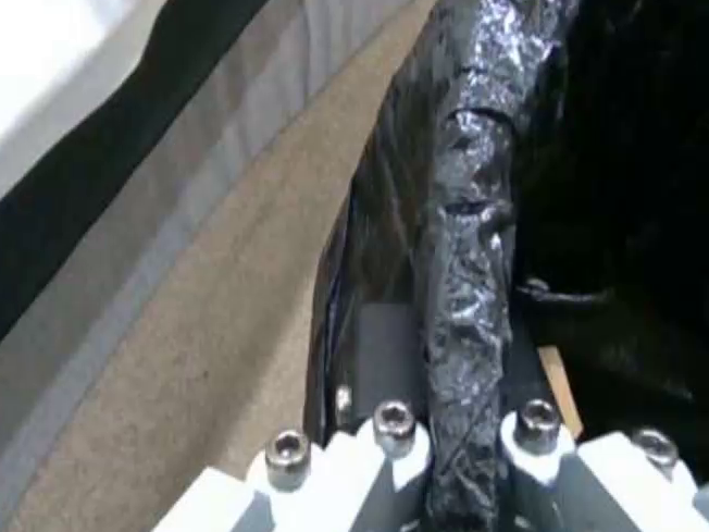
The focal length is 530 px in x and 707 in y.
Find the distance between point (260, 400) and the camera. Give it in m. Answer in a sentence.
Seen from the camera, point (260, 400) lies at a depth of 0.492 metres.
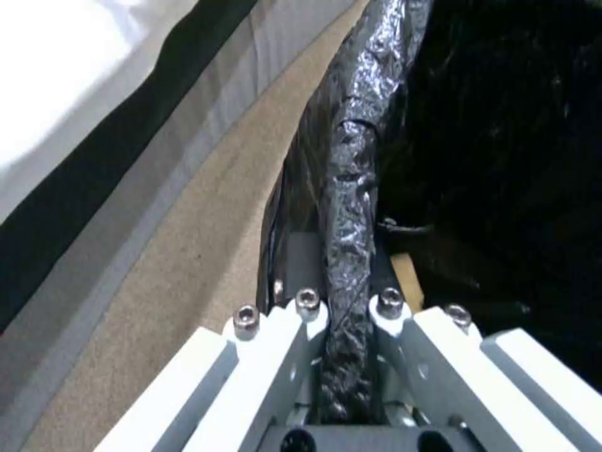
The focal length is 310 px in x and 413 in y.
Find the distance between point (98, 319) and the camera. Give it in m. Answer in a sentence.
Seen from the camera, point (98, 319) lies at a depth of 0.446 metres.
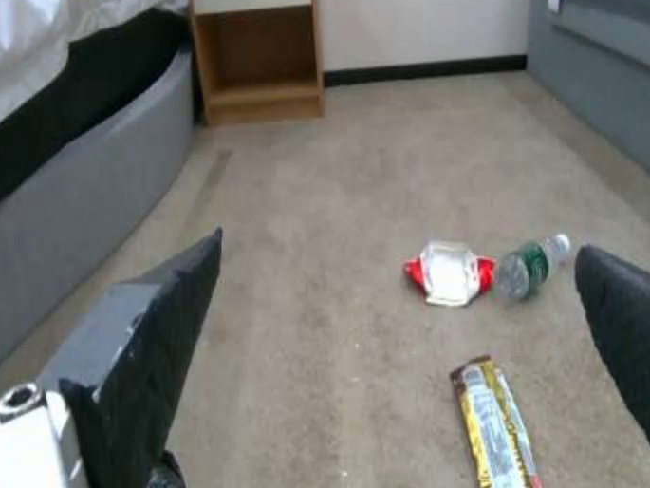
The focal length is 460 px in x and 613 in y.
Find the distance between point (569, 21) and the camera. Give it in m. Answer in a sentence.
Seen from the camera, point (569, 21) lies at a depth of 1.349 metres.
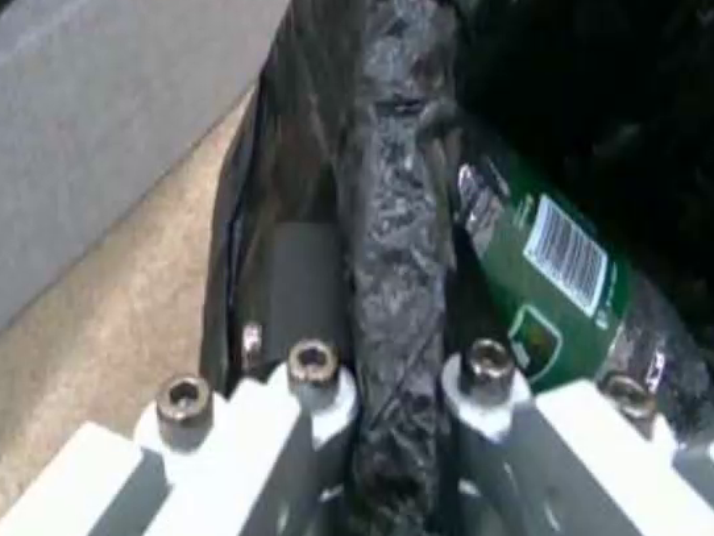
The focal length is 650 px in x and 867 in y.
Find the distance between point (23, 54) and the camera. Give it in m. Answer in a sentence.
Seen from the camera, point (23, 54) lies at a depth of 0.385 metres.
